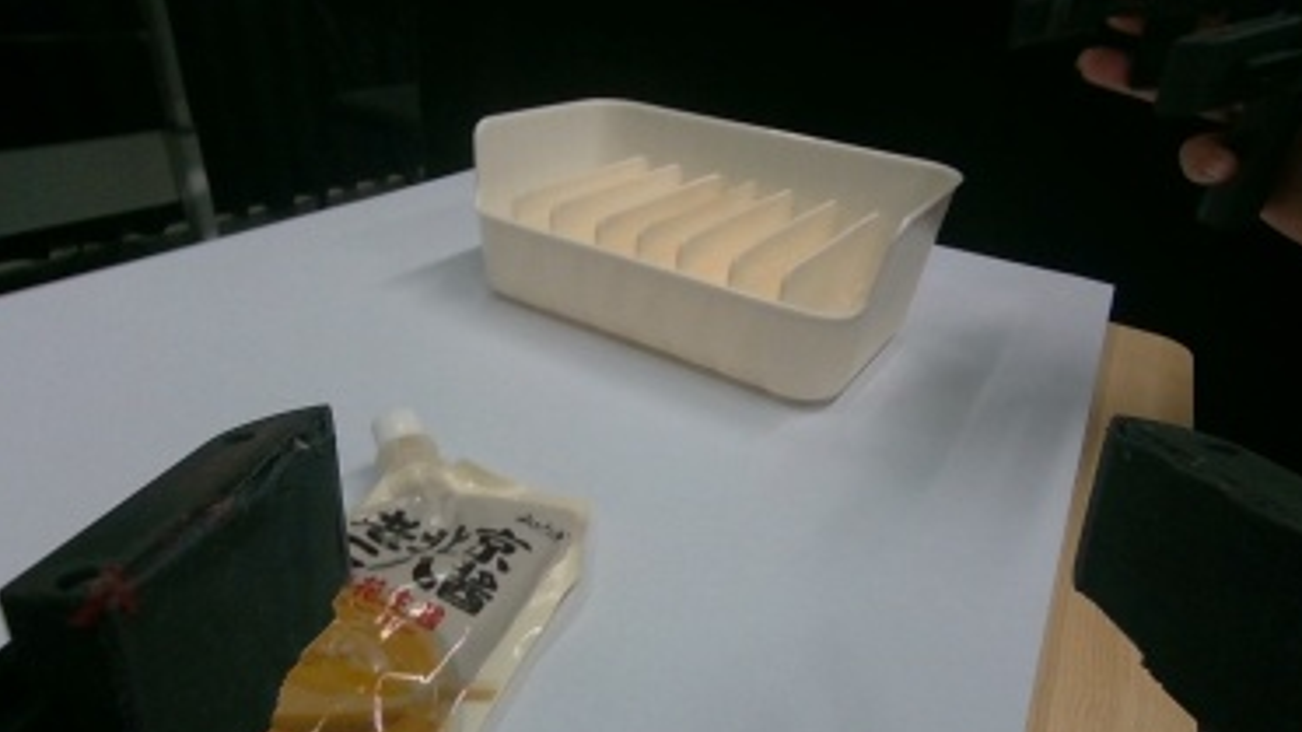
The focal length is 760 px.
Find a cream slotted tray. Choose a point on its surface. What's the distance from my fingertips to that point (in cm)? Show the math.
Where the fingertips would meet: pixel (705, 464), depth ~ 11.4 cm
Cream slotted tray: pixel (726, 239), depth ~ 38.0 cm
Ahead = object depth - fingertip depth = 38.0 - 11.4 = 26.6 cm
Right of the fingertips ~ 3.3 cm
Down from the fingertips ~ -9.4 cm
Straight-line distance = sqrt(ahead**2 + right**2 + down**2) = sqrt(26.6**2 + 3.3**2 + (-9.4)**2) = 28.4 cm
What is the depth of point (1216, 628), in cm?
6.8
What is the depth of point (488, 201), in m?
0.424
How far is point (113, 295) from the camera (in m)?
0.405
